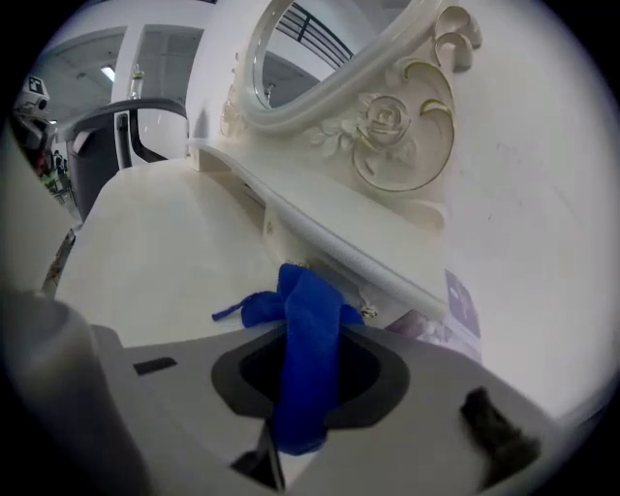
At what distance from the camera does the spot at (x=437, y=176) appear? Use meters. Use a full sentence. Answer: The estimated depth of the spot at (x=437, y=176) from the camera is 0.121 meters.
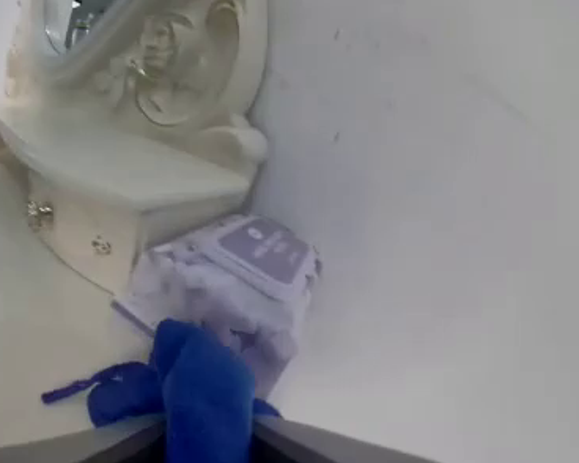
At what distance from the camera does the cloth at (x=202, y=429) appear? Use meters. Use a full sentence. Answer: The estimated depth of the cloth at (x=202, y=429) from the camera is 0.058 meters.
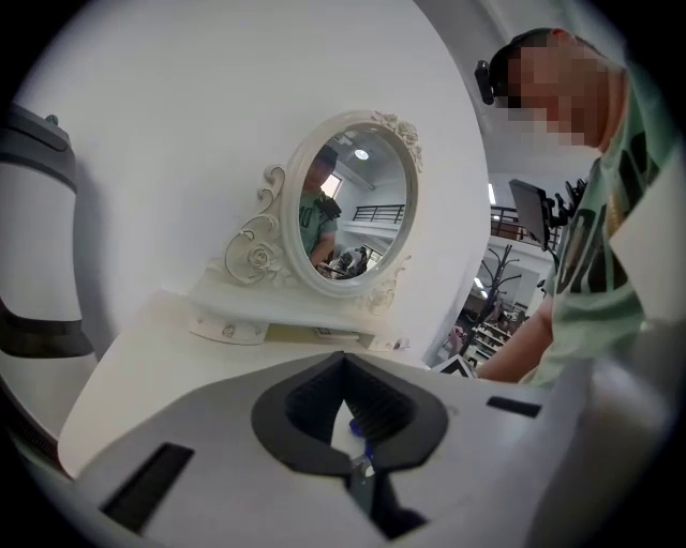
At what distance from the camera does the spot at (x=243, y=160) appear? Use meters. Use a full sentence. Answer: The estimated depth of the spot at (x=243, y=160) from the camera is 0.321 meters.
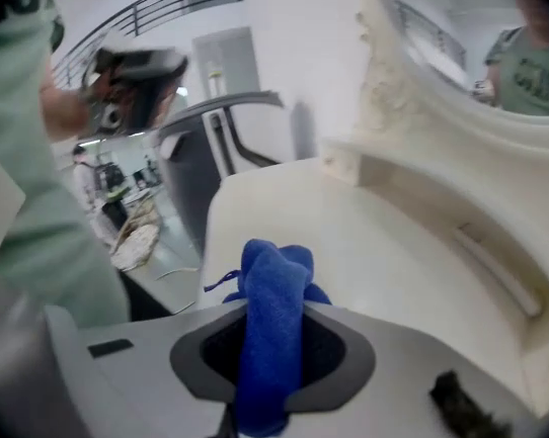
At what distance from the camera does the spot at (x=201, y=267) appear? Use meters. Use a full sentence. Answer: The estimated depth of the spot at (x=201, y=267) from the camera is 1.251 meters.
